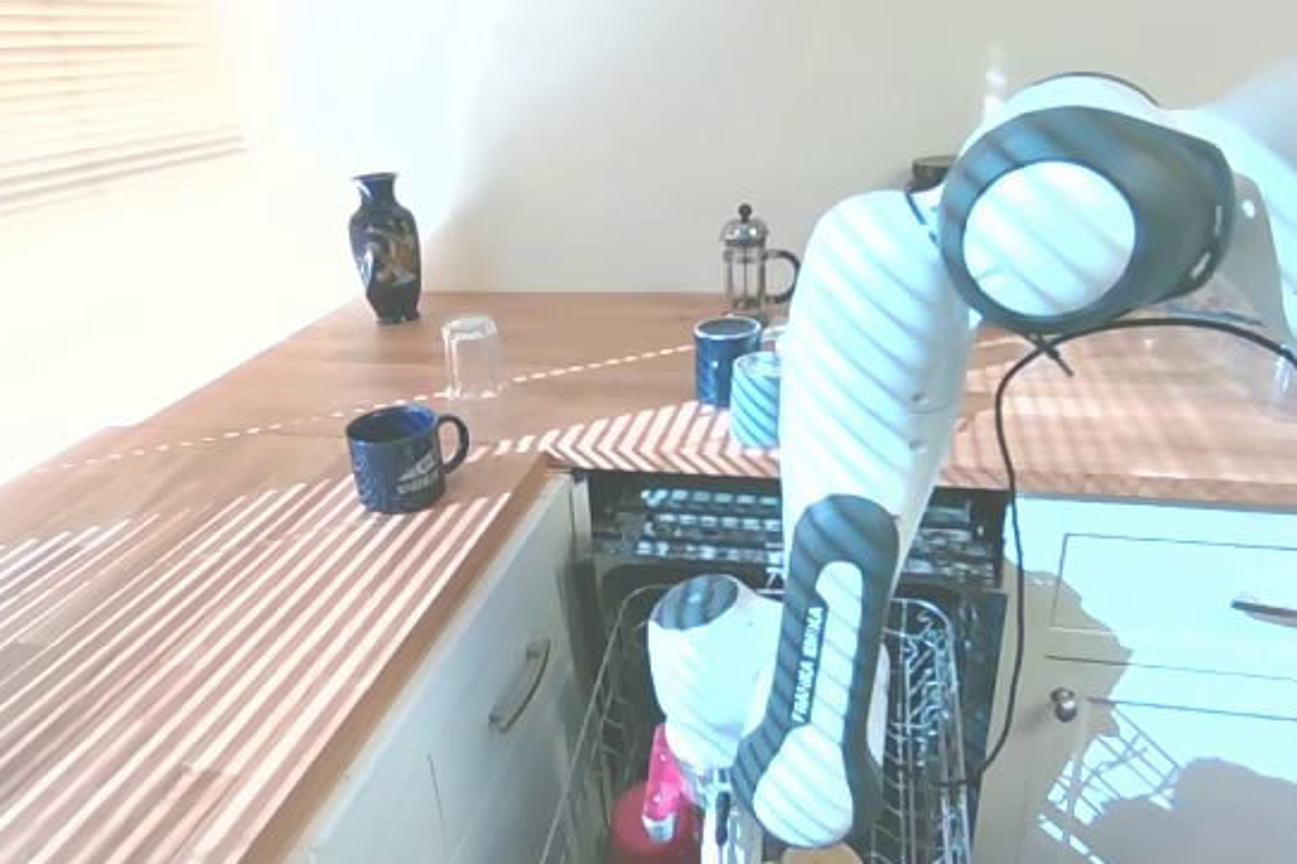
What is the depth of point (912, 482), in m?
0.577
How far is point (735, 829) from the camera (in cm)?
73.4
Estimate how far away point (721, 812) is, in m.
0.730
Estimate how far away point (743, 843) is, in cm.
72.3
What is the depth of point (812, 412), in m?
0.593
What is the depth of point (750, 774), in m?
0.738
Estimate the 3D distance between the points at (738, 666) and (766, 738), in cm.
7.6
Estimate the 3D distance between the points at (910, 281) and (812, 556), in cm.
17.6
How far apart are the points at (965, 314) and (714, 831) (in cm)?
42.4
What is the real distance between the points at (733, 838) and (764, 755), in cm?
13.6
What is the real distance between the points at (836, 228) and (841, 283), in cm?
3.3
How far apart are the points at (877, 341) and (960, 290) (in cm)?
5.6
